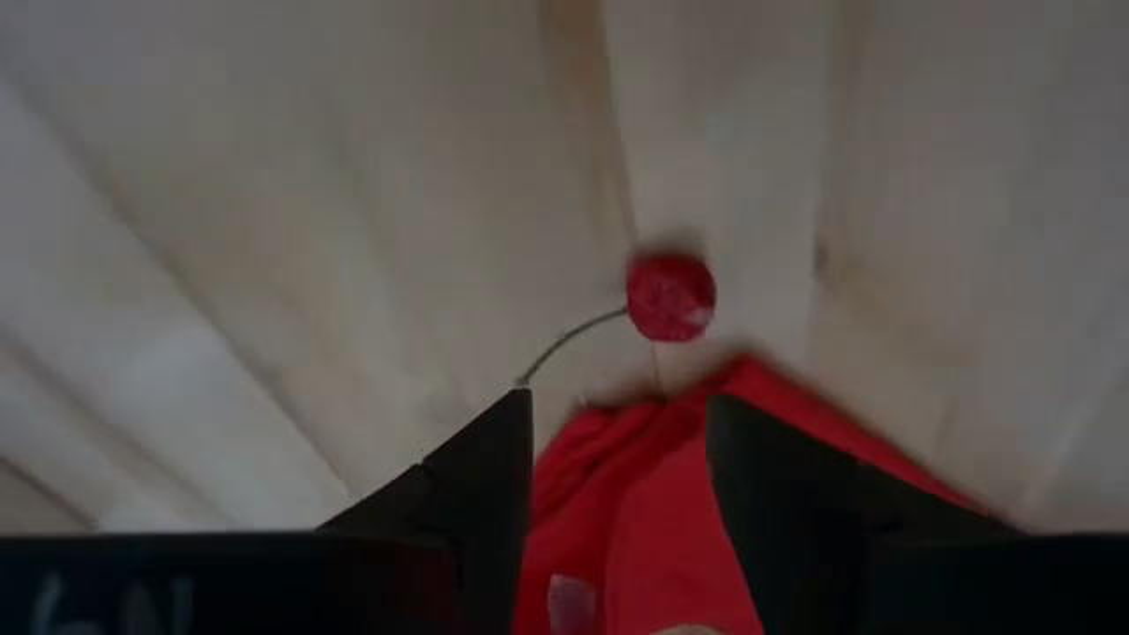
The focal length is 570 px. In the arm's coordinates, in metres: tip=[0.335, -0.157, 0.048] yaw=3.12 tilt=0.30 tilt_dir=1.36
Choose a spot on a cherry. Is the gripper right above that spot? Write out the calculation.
Cherry: at (672, 295)
Going straight down, the gripper lands at: (618, 270)
Error right in the picture ~ 0.014 m
Error up in the picture ~ -0.001 m
Picture right, in the arm's axes = (cos(yaw), sin(yaw)) = (cos(3.12), sin(3.12)) = (-1.000, 0.022)
Picture up, in the arm's axes = (-sin(yaw), cos(yaw)) = (-0.022, -1.000)
Move = error right * picture right + error up * picture up = 0.014 * (-1.000, 0.022) + (-0.001) * (-0.022, -1.000) = (-0.014, 0.001) m
New position = tip + move = (0.335, -0.157) + (-0.014, 0.001) = (0.321, -0.156) m
Distance to move = sqrt((-0.014)**2 + 0.001**2) = 0.014 m
Lined up (within 0.02 m)? 0.014 < 0.02, so yes
